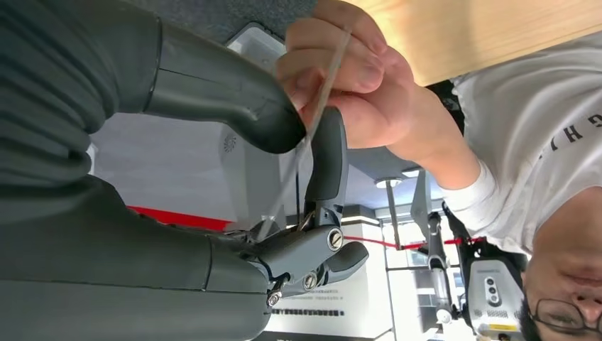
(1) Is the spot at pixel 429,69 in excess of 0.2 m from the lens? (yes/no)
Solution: Yes.
